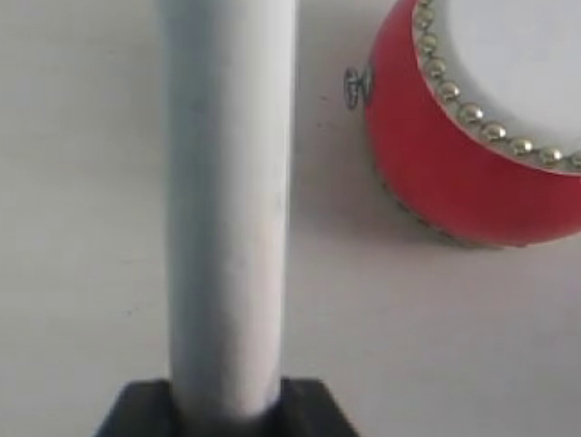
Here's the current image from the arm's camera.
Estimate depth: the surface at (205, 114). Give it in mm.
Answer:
Maybe 85 mm.
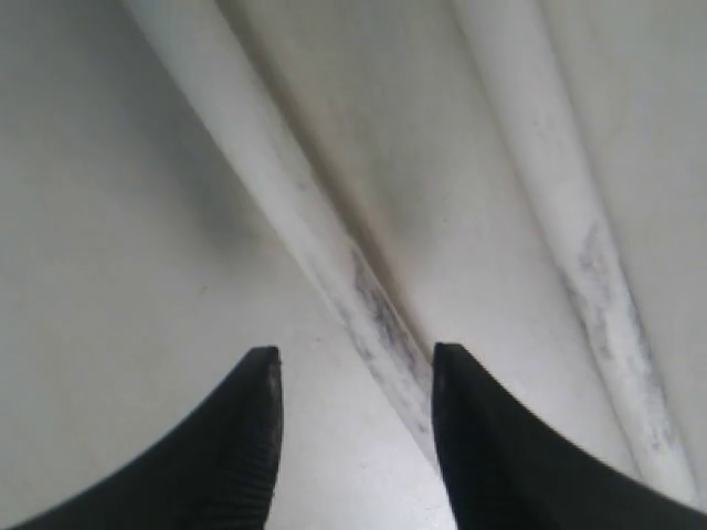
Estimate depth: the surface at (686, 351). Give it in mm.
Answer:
Maybe 146 mm.
